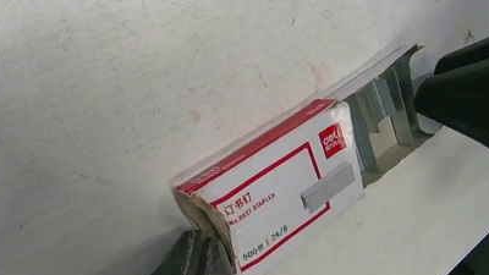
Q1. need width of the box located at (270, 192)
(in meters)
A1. I'd estimate 0.040 meters.

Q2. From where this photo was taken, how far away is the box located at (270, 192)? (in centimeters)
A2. Close to 15.4 centimeters.

